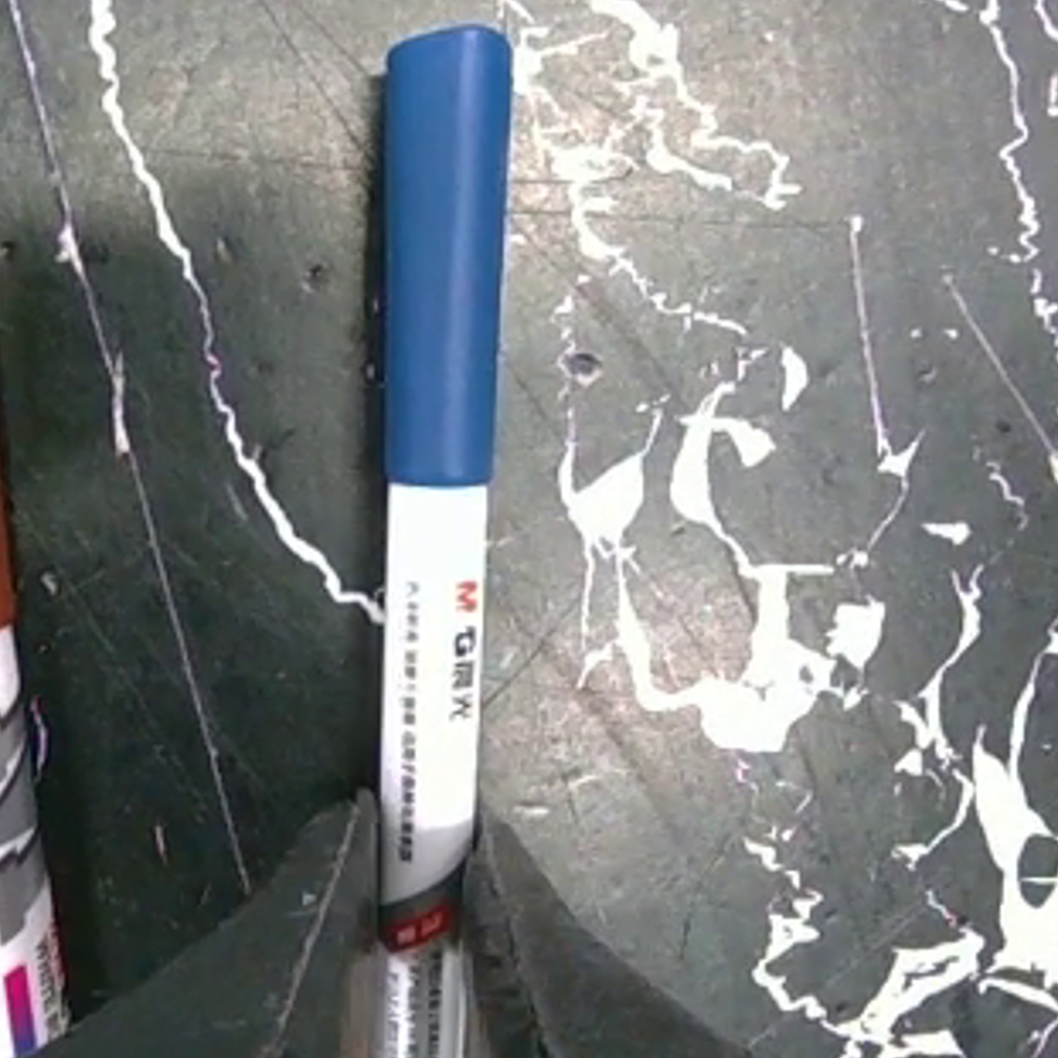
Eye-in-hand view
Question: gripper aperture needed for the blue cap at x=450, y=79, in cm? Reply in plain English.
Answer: Side to side, the width of the blue cap at x=450, y=79 is about 1.1 cm.

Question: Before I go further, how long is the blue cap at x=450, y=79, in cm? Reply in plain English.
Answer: At full length, the blue cap at x=450, y=79 measures close to 4.1 cm.

